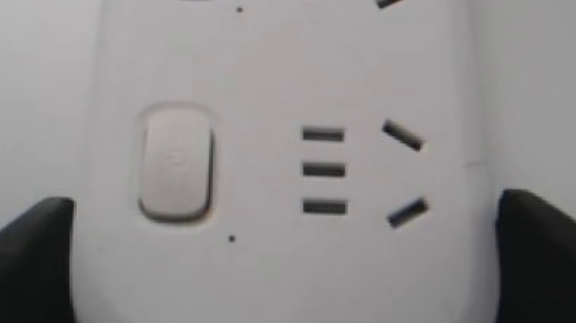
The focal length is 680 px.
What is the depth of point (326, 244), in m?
0.11
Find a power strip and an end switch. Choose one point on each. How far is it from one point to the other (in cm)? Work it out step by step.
Power strip: at (281, 63), depth: about 11.9 cm
End switch: at (178, 160), depth: about 11.0 cm
Gap in the image plane: about 2.3 cm
Depth gap = 11.9 - 11.0 = 0.9 cm
Distance = sqrt(gap in the image plane^2 + depth gap^2) = sqrt(2.3^2 + 0.9^2) = 2.5 cm
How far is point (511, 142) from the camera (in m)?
0.15
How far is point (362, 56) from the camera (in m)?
0.12
